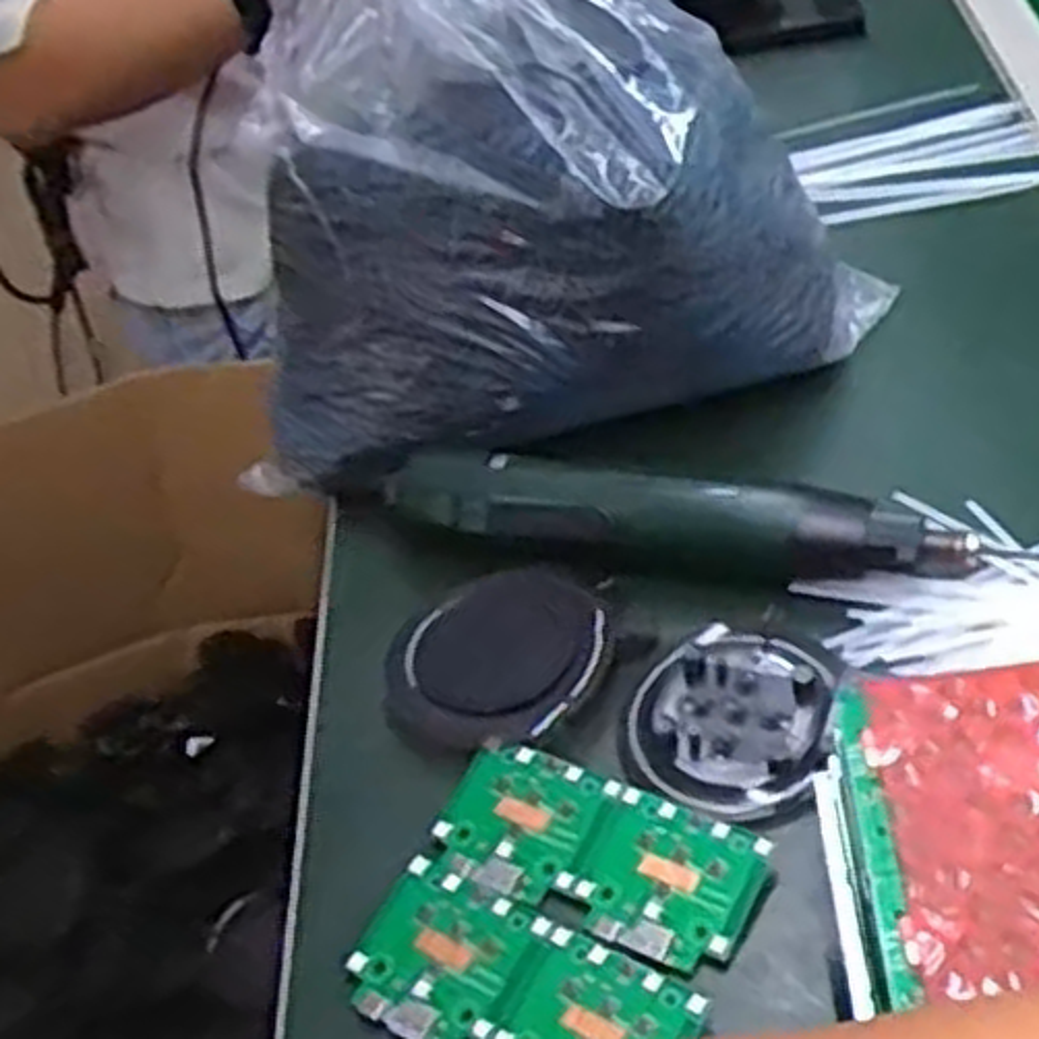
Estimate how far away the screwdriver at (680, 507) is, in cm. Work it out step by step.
Edge pixels: (382, 489), (975, 551)
True span parallel to the image plane ≈ 24.5 cm
Apparent span = √((975 - 382)² + (551 - 489)²) = 596 px
Focal length ≈ 1390 px
Distance from the camera = focal length · true span / apparent span = 1390 · 24.5 / 596 = 57.1 cm
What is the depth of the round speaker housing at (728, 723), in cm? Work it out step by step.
Edge pixels: (636, 687), (825, 760)
True span parallel to the image plane ≈ 7.7 cm
Apparent span = √((825 - 636)² + (760 - 687)²) = 203 px
Distance from the camera = focal length · true span / apparent span = 1390 · 7.7 / 203 = 52.7 cm
